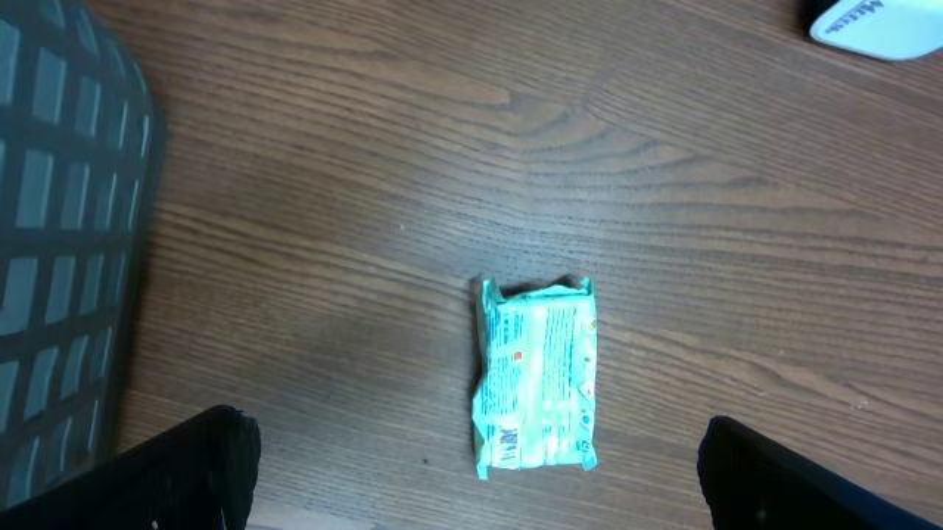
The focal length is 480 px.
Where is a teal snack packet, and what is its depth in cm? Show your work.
Pixel: (535, 395)
Endpoints: (534, 292), (534, 467)
Size in the image = 467 - 292 = 175 px
True size ~ 11.0 cm
Distance = focal length * true size / size in the image = 480 * 11.0 / 175 = 30.2 cm
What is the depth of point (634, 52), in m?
0.31
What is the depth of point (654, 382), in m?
0.32
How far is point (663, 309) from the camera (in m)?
0.32
